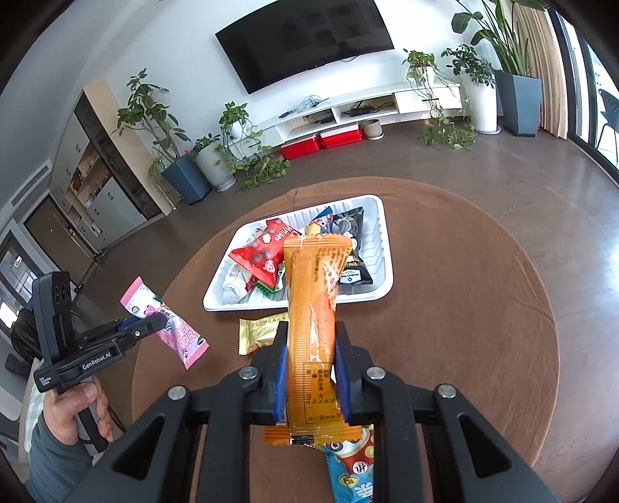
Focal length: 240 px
Query: How far away does the round brown table located at (464,310) sit from the point where this was shot in millimeters? Return JSON.
Result: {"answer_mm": 216}
Query: How far is the long orange snack packet located at (313,294) from the round brown table located at (464,310) in millimeters? Return JSON.
Result: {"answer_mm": 198}
Query: For my depth test, please say which of the long orange snack packet located at (313,294) and the tray located at (381,232) is the farther object. Return JSON.
Result: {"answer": "tray"}
Query: Does point (254,191) appear deeper in the image than point (293,352)? Return JSON.
Result: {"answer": true}
Query: How far off is point (156,385) from whoever took this picture in millimeters? Return JSON.
Result: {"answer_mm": 300}
